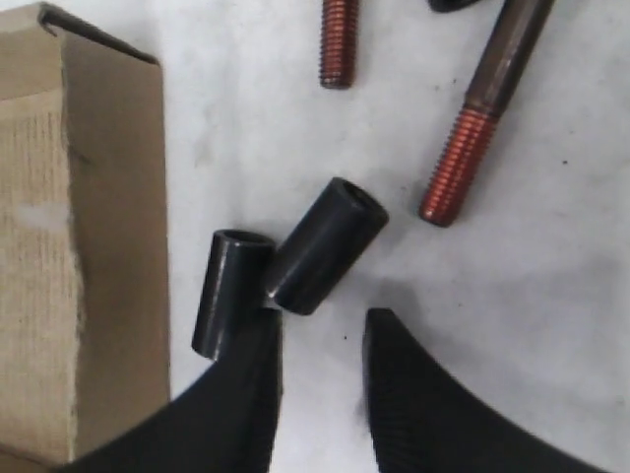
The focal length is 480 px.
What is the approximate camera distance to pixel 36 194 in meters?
0.182

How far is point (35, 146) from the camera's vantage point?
0.598 feet

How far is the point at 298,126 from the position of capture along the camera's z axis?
0.450 feet

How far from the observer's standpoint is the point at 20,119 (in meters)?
0.185

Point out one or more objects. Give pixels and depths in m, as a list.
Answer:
- tilted sleeve (325, 247): 0.117 m

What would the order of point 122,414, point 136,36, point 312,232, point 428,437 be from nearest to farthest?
point 428,437
point 312,232
point 122,414
point 136,36

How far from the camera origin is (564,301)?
10.9cm

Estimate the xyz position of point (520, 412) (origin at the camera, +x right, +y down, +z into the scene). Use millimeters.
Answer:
(47, 46, 113)

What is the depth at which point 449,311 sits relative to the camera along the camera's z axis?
12.0 cm

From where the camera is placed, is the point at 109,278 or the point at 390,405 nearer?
the point at 390,405

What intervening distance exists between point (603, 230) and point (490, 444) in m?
0.062

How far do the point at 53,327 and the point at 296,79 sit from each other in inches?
5.04

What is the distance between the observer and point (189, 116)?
0.154 metres

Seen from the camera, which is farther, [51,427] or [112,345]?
[51,427]

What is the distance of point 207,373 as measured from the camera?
8.6 cm

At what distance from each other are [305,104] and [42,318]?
129 mm

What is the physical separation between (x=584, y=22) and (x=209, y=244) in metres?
0.114

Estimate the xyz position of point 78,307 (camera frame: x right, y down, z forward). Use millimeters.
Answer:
(-60, 24, 125)
